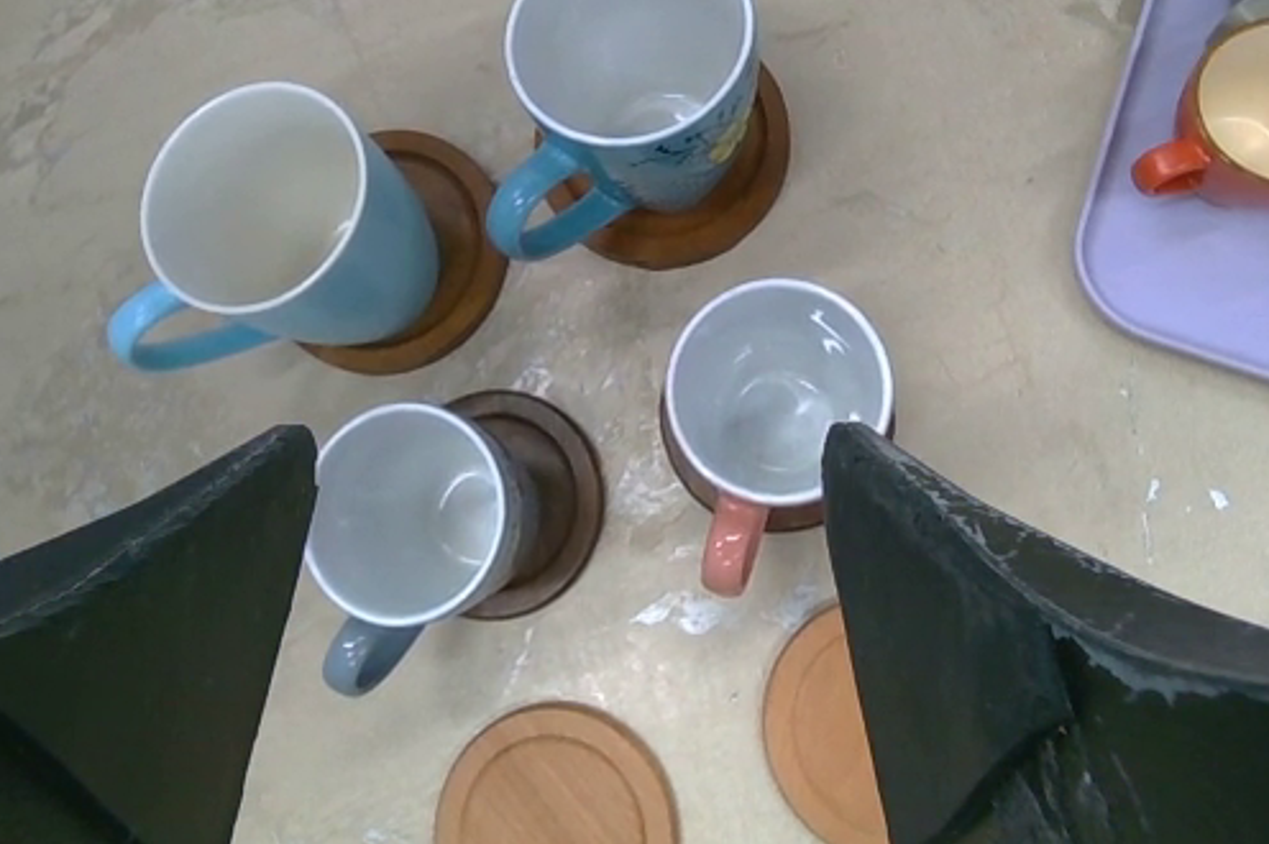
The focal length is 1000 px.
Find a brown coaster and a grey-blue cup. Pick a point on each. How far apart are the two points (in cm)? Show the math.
Brown coaster: pixel (553, 794), depth ≈ 36.4 cm
Grey-blue cup: pixel (423, 528), depth ≈ 38.1 cm
Difference across the image ≈ 10.7 cm
Depth difference = 38.1 - 36.4 = 1.7 cm
Total distance = √(difference across the image² + depth difference²) = √(10.7² + 1.7²) = 10.8 cm
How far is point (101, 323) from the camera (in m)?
0.46
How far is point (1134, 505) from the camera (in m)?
0.36
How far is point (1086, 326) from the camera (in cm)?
38.2
